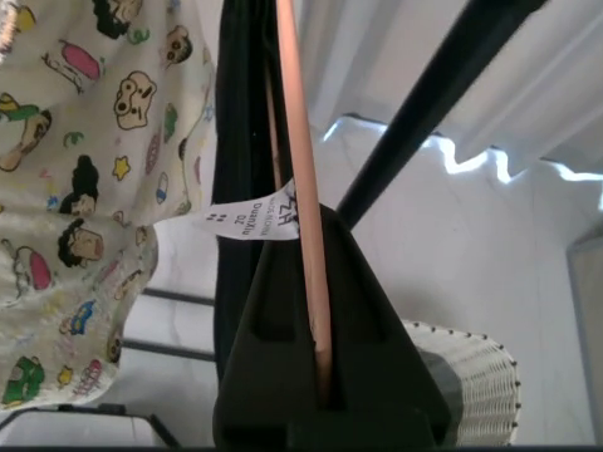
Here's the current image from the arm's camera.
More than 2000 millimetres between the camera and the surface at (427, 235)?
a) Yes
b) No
b
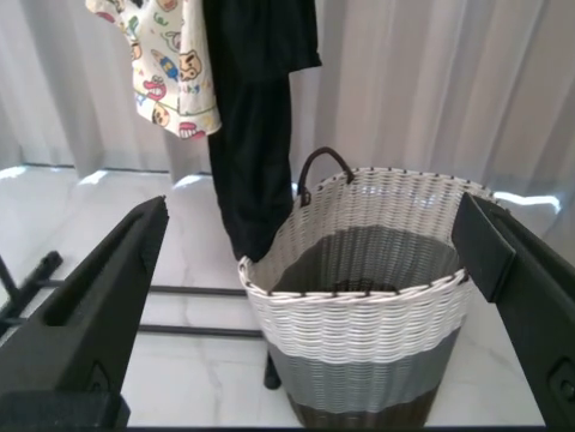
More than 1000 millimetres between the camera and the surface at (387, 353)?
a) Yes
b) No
b
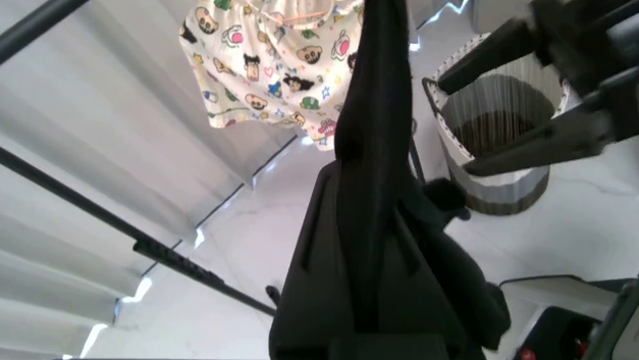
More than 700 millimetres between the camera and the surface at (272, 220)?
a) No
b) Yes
b
